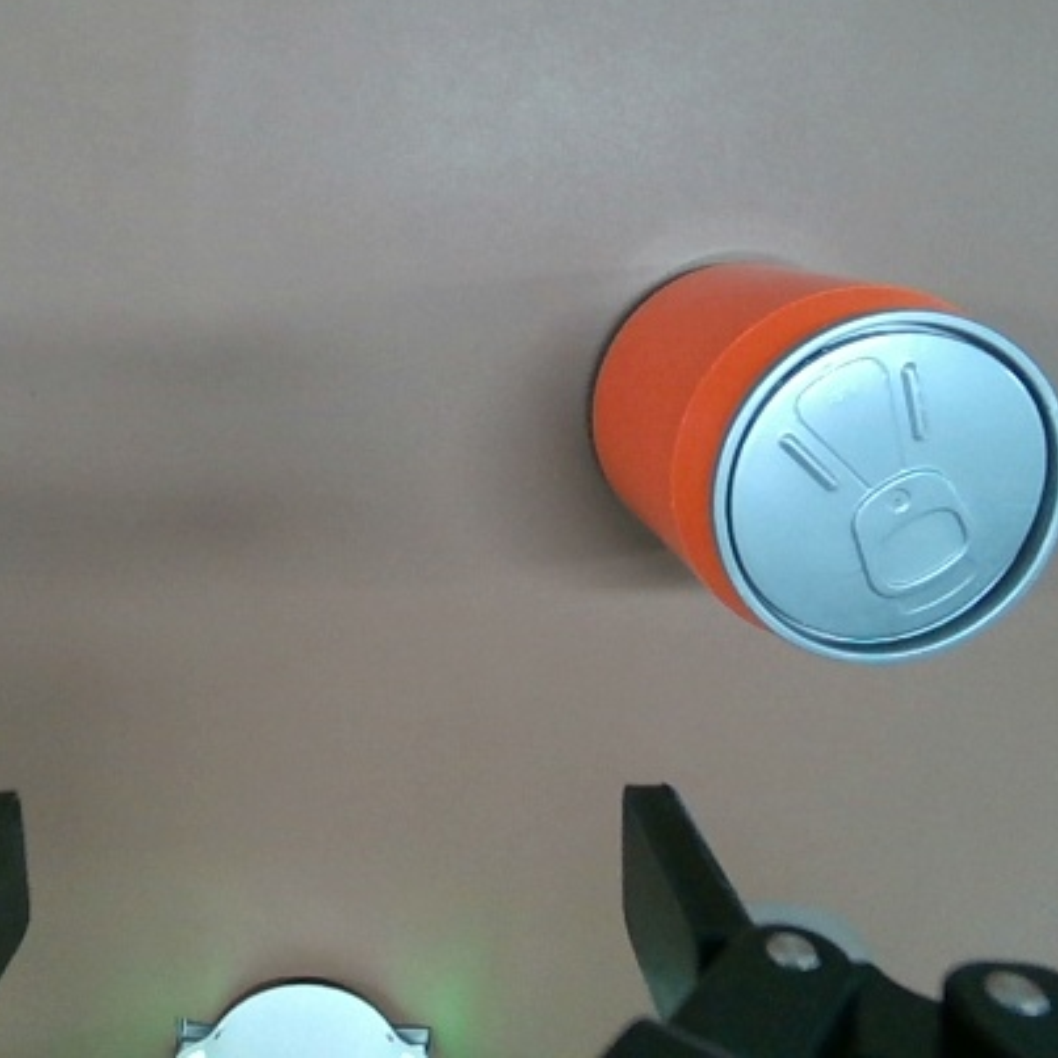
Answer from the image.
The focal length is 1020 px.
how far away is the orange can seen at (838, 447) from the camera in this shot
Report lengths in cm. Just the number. 44.4
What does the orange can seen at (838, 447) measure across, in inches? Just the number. 6.5
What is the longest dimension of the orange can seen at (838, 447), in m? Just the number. 0.252
